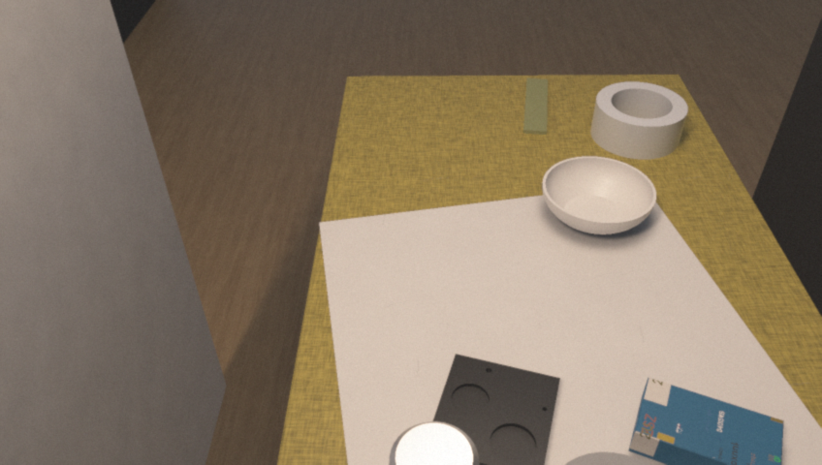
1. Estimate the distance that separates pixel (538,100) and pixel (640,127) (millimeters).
177
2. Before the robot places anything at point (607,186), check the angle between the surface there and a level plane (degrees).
42
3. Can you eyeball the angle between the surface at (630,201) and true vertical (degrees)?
49
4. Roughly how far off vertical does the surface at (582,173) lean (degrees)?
35
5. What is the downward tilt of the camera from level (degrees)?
40
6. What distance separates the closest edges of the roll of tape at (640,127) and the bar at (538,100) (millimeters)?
58
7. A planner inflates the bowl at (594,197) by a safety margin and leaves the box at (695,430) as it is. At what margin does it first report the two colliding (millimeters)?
190
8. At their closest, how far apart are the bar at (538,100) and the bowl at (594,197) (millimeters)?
116
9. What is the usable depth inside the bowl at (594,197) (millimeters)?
35
